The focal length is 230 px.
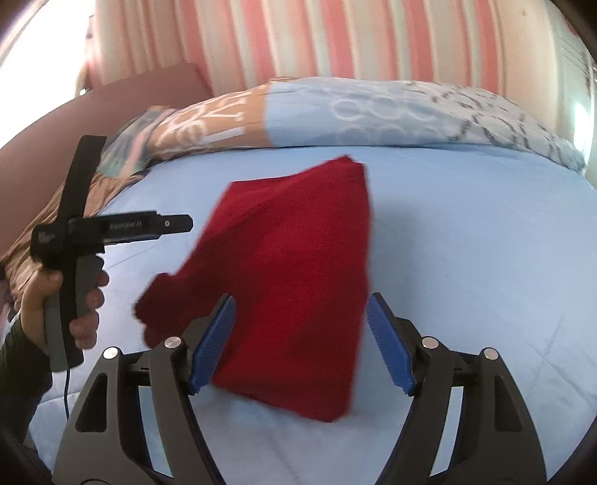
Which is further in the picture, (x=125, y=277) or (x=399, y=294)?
(x=125, y=277)

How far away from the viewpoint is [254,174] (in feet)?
1.67

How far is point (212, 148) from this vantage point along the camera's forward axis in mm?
702

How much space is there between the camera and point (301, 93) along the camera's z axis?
0.58 metres

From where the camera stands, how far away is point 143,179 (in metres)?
0.70

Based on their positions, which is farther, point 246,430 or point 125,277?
point 125,277

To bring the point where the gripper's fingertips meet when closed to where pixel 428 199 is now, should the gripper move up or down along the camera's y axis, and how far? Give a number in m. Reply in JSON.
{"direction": "up", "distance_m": 0.101}

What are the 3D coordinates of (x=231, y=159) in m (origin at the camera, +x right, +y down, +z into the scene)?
(-0.196, -0.234, 0.630)

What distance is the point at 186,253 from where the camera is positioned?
325mm

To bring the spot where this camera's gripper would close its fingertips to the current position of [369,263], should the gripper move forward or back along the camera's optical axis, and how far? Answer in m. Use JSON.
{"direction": "forward", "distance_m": 0.130}

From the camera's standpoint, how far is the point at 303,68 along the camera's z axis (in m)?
1.21

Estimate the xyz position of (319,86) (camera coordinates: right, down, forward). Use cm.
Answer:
(6.1, -45.1, 57.4)

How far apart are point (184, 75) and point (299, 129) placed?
136.2 cm

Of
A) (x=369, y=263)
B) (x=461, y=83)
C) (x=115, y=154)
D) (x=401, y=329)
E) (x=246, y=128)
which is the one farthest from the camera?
(x=461, y=83)

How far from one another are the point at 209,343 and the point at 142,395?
0.615 feet

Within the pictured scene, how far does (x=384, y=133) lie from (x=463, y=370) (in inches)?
22.72

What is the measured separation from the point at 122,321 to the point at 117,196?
640 mm

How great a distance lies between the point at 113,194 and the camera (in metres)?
0.62

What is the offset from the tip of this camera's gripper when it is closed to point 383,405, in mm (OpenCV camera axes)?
(66, 96, 9)

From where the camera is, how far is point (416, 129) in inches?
19.01

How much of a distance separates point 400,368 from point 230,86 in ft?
6.04

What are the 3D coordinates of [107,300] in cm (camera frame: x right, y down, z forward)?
(-30.1, 9.6, 25.9)

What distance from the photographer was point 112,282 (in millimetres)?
291

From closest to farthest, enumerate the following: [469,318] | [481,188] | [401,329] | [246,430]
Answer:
[401,329] < [246,430] < [469,318] < [481,188]

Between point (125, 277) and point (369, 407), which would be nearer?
point (369, 407)

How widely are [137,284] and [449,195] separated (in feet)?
1.74

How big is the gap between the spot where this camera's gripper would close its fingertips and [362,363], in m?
0.10
